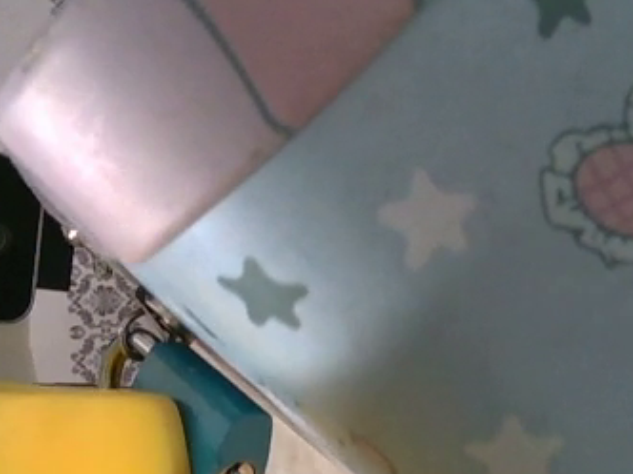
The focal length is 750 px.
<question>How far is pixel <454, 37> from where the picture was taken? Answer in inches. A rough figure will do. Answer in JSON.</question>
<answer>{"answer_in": 2}</answer>
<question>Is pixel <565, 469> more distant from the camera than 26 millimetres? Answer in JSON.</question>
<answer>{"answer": true}</answer>
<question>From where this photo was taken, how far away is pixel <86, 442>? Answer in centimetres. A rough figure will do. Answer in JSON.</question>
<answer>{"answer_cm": 11}</answer>
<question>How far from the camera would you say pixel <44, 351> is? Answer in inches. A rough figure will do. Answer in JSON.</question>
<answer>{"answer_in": 28}</answer>
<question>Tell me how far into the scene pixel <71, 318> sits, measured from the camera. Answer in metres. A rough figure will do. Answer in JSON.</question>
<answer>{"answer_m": 0.72}</answer>
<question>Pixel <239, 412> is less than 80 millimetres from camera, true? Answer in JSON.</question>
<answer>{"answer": false}</answer>
